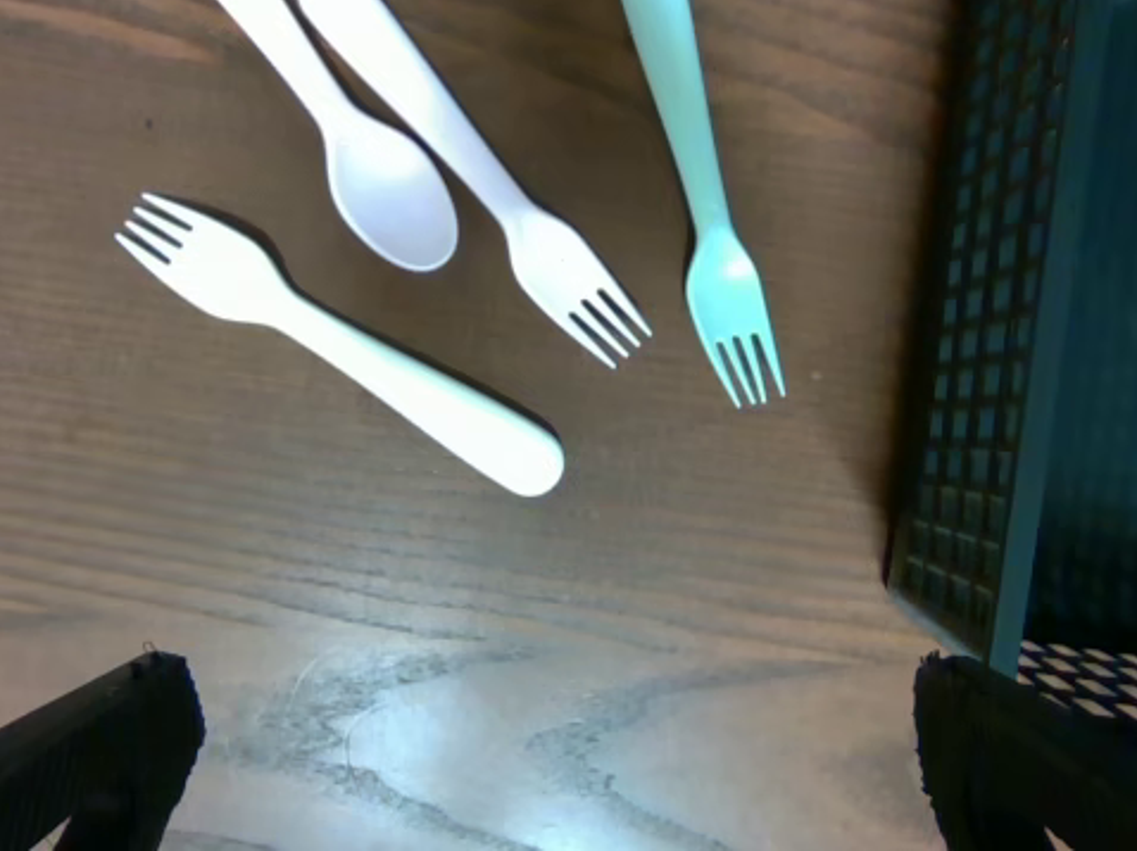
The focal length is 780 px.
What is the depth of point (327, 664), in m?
0.251
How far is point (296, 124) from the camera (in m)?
0.248
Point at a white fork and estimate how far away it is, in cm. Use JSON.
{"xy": [200, 257], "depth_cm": 24.4}
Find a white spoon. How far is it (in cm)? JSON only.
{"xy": [391, 196], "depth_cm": 24.8}
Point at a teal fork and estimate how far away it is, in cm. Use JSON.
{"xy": [724, 293], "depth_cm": 25.7}
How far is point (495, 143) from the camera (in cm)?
25.4
